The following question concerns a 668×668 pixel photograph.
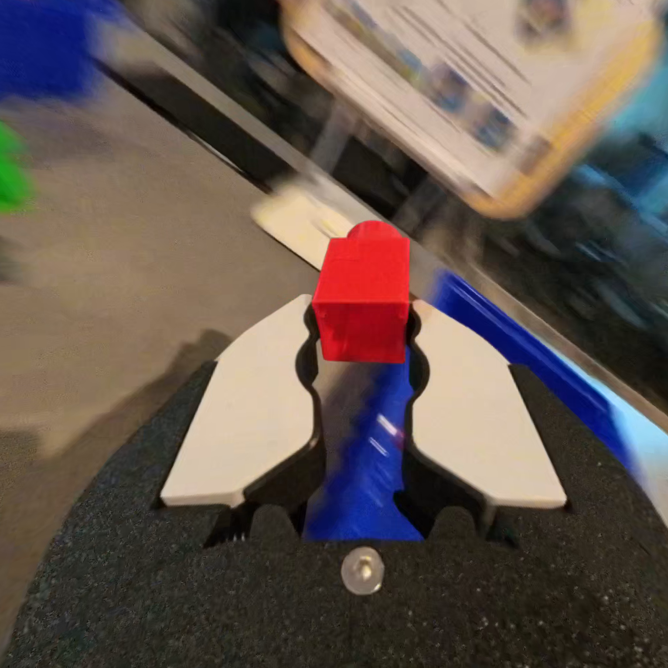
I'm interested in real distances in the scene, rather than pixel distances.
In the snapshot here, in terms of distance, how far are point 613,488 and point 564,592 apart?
26 mm

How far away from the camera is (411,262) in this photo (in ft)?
1.889

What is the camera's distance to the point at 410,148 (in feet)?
1.291

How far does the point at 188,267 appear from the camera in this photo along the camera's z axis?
1.135ft

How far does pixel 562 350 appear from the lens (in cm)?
261.9

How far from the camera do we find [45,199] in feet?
1.042

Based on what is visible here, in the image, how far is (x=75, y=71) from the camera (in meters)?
0.387

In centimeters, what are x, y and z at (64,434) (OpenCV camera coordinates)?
(-16.0, 6.0, 22.7)

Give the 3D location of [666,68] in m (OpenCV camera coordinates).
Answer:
(2.774, -2.213, 2.640)

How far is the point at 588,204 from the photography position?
9.421 feet

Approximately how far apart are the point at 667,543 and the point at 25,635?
0.303ft

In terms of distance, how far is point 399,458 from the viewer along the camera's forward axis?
0.321 meters

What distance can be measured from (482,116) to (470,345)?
390 millimetres

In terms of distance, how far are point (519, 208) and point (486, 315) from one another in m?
0.141

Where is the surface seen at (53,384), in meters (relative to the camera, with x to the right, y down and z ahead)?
(-0.175, 0.031, 0.240)

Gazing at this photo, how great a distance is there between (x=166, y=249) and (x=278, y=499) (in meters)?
0.333

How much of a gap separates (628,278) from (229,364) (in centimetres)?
378.9

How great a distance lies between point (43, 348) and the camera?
0.250 m
